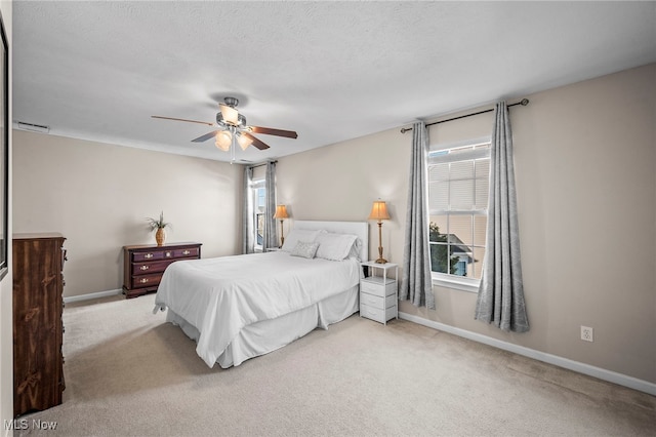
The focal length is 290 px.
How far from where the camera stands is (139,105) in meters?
3.14

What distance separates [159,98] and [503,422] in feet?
13.1

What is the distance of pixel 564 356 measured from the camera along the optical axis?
2.69 meters

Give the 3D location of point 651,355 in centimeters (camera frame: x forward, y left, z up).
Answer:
(230, -256, -108)

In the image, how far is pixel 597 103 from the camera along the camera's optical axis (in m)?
2.54

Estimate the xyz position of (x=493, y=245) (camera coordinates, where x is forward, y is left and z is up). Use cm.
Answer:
(300, -171, -28)

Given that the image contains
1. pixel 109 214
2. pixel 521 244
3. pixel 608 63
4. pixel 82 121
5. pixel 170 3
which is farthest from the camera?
pixel 109 214

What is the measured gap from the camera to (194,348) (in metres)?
2.99

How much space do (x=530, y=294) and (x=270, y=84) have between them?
127 inches

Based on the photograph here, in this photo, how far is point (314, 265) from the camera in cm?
366

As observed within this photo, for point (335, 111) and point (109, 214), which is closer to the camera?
point (335, 111)

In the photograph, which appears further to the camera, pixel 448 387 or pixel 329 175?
pixel 329 175

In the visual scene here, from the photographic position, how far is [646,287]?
2.32 meters

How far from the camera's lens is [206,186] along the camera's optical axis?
601 centimetres

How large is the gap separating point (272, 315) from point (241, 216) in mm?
4121

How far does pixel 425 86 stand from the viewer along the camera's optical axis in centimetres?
274

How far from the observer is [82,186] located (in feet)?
15.0

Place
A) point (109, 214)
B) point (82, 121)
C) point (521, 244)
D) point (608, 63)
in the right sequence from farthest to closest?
point (109, 214) > point (82, 121) > point (521, 244) > point (608, 63)

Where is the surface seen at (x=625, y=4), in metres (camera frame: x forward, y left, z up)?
(1.69, -1.73, 1.24)

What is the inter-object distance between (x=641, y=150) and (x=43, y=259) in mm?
4627

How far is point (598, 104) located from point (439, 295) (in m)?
2.39

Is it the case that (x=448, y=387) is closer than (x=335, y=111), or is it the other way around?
(x=448, y=387)

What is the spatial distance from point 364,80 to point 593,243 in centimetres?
248
